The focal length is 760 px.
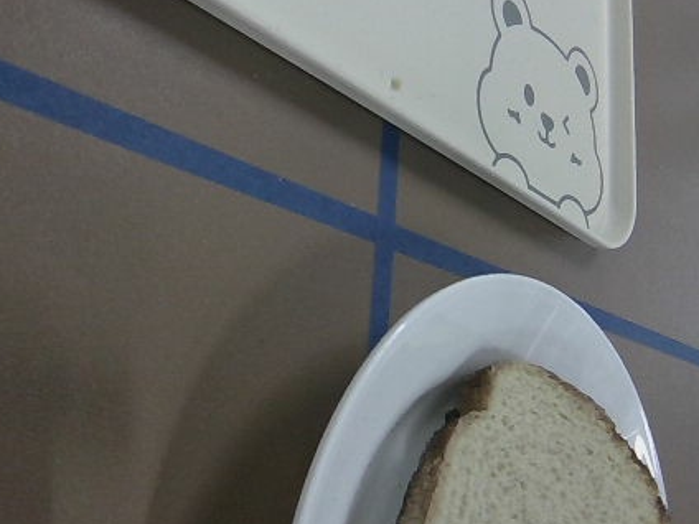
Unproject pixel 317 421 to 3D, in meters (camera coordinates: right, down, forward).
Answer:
(-0.010, 0.050, 0.245)

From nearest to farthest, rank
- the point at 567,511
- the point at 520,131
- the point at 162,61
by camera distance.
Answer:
1. the point at 162,61
2. the point at 567,511
3. the point at 520,131

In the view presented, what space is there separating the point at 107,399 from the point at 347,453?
0.209 ft

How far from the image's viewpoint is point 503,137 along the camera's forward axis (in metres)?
0.34

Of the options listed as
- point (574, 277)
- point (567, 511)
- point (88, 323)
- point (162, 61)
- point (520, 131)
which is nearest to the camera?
point (88, 323)

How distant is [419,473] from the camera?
0.765 feet

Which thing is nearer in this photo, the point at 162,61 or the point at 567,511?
the point at 162,61

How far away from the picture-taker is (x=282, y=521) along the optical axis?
0.756 ft

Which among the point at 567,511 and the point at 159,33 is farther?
the point at 567,511

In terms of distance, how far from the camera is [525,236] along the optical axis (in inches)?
13.79

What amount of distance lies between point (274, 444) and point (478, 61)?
0.640ft

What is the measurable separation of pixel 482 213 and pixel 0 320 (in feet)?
0.68

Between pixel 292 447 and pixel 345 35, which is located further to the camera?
pixel 345 35

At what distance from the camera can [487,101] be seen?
337 mm

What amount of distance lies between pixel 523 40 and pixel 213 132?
0.653ft

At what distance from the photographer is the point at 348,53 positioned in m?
0.28

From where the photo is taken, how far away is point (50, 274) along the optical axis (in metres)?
0.19

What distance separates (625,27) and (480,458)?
30.6cm

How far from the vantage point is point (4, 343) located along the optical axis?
0.18 metres

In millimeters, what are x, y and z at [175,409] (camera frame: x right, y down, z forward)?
(-47, 40, 208)

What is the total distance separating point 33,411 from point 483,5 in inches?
10.30

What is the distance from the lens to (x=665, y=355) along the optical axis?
1.464 ft

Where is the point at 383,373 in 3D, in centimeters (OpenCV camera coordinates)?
(1.0, 3.2, 22.0)
